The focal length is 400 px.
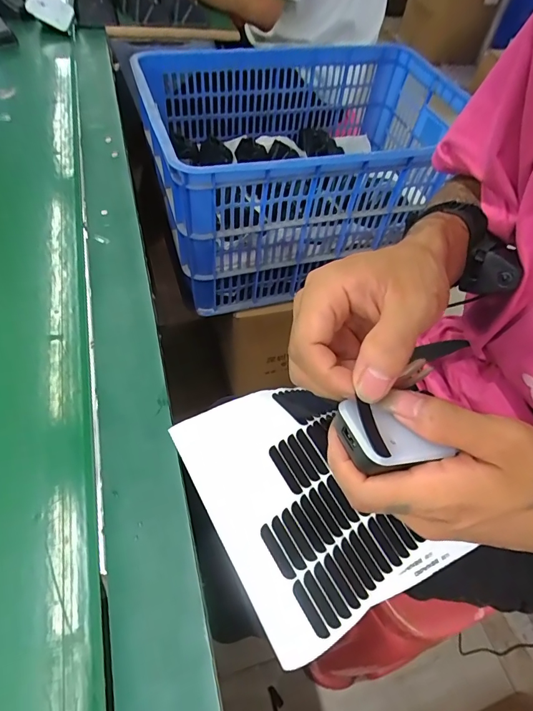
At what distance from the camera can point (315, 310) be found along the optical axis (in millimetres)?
213

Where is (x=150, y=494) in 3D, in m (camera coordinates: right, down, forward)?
(-0.076, 0.091, 0.264)

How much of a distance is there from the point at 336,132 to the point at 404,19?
1956 mm

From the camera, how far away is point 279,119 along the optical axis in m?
0.870

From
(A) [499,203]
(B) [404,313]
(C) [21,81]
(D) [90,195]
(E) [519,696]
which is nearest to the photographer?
(B) [404,313]

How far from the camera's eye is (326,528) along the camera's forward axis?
0.918 feet

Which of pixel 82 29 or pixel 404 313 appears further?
pixel 82 29

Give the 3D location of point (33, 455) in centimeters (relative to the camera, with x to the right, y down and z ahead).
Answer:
(-108.9, 46.8, 188.8)

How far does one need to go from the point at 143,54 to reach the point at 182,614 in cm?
85.8

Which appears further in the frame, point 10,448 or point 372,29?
point 10,448

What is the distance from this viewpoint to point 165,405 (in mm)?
305

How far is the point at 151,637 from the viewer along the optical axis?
218 mm

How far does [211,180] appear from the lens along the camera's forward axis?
0.545 meters

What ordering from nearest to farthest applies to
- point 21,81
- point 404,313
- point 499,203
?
point 404,313, point 499,203, point 21,81

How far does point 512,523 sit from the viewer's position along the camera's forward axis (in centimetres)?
19.6

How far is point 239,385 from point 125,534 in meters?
0.778

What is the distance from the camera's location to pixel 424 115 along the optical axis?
817mm

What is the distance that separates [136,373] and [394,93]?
2.885 ft

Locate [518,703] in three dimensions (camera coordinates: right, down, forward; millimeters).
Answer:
(470, 646, 752)

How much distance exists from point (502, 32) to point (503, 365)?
8.052 ft

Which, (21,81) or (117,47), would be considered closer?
(117,47)

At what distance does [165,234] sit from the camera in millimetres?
1151

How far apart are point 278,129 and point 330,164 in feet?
1.258
